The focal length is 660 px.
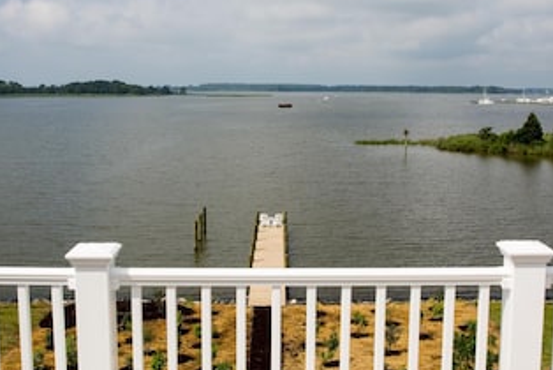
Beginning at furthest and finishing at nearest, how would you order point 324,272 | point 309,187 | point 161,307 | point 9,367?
point 309,187 → point 161,307 → point 9,367 → point 324,272

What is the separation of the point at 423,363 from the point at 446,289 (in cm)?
768

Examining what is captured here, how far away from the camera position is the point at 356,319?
1250 centimetres

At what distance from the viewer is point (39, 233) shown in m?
23.3

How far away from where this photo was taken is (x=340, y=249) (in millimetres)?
21286

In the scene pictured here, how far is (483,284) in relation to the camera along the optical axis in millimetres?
2741

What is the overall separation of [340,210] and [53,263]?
1269cm

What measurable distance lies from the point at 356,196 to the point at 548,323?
743 inches

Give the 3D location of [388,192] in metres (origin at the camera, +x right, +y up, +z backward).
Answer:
(5.49, -0.37, -32.55)

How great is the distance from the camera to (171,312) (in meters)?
2.64

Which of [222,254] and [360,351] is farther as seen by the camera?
[222,254]

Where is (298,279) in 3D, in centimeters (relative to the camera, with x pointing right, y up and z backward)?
(9, -38, -269)

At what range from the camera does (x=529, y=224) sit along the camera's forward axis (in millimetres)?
25414

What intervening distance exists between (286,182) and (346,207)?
7266mm

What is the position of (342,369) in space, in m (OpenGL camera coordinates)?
(0.29, -0.80, -2.92)

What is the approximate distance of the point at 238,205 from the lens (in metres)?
29.0

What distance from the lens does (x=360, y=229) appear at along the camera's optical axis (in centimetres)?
2419

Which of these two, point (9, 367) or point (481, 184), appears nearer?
point (9, 367)

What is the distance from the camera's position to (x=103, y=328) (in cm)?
264

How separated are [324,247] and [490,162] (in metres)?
29.7

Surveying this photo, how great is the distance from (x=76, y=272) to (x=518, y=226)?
2444 cm

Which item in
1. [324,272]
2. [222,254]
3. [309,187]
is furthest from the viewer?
[309,187]

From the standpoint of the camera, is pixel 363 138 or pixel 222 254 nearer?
pixel 222 254
